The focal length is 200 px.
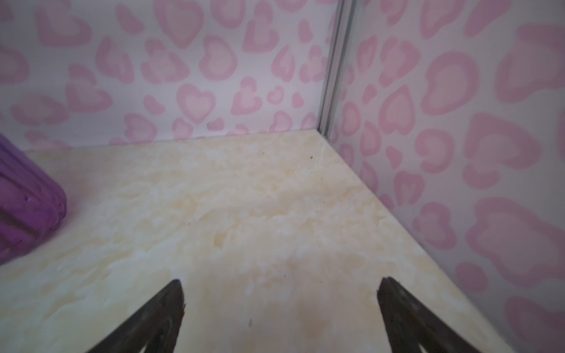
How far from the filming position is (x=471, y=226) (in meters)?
0.25

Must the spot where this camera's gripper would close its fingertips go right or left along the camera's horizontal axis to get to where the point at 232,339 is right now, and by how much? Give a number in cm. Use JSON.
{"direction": "left", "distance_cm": 3.9}

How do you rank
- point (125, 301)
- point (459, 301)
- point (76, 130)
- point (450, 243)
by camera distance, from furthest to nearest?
point (76, 130)
point (450, 243)
point (459, 301)
point (125, 301)

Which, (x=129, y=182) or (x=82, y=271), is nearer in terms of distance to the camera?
(x=82, y=271)

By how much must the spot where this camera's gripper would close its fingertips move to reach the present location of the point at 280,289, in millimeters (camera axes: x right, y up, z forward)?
(1, -55, 104)

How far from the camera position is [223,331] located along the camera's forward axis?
6.67 inches

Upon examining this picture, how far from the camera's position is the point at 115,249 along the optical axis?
218mm

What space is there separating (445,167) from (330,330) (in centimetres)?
24.6

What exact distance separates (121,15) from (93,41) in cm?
6.1

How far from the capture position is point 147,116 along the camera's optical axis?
1.274ft

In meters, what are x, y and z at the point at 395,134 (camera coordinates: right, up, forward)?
(0.195, 0.068, 0.336)

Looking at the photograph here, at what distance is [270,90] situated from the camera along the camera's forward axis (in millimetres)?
431

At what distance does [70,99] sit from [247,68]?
0.31 m

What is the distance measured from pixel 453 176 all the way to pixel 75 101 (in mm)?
601

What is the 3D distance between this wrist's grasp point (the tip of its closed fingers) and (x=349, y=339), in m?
0.13

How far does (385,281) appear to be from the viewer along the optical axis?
0.296ft

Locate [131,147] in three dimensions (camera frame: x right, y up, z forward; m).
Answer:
(-0.276, 0.052, 0.365)

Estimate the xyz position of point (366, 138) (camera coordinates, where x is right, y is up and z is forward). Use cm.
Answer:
(17.3, 7.3, 39.8)

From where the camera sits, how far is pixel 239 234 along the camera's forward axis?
24.3 centimetres

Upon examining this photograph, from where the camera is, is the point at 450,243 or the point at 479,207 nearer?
the point at 479,207

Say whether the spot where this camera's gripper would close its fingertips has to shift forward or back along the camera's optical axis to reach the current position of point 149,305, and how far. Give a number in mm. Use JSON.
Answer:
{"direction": "back", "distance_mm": 18}

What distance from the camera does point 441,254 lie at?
0.933ft

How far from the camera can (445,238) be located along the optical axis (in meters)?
0.28

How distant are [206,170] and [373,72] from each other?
0.34m

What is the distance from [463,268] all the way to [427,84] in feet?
0.78

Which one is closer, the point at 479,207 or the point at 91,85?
the point at 479,207

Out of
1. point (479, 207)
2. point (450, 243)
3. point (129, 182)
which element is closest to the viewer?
point (479, 207)
